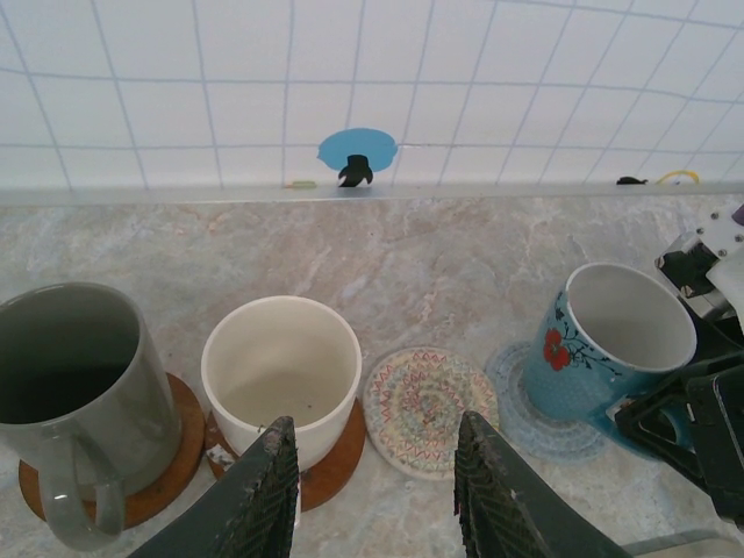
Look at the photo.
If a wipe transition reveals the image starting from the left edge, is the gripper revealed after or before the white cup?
after
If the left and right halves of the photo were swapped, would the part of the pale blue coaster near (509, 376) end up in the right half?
no
